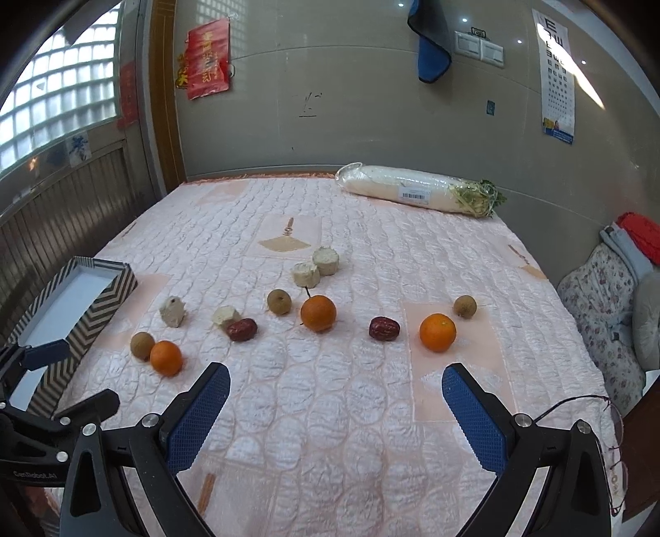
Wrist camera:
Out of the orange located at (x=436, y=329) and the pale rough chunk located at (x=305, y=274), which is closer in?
orange
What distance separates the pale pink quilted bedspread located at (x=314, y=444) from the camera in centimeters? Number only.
16.0
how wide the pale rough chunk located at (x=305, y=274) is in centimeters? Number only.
3.0
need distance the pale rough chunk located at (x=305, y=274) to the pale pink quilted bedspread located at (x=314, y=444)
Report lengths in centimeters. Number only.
17.3
